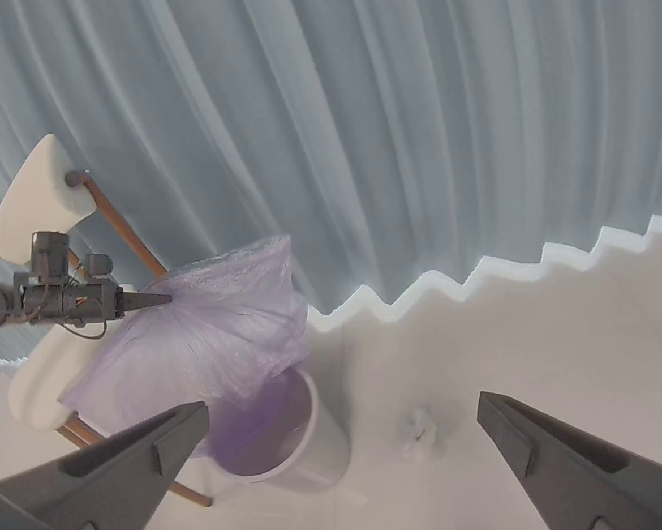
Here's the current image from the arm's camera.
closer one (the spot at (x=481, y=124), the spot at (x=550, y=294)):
the spot at (x=481, y=124)
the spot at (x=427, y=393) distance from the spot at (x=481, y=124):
61.1cm
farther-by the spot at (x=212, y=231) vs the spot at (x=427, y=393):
15.0cm
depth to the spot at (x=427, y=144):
59.3cm
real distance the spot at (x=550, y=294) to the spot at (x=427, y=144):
52.3cm
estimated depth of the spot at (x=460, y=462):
46.8cm
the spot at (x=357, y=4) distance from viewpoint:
43.0cm
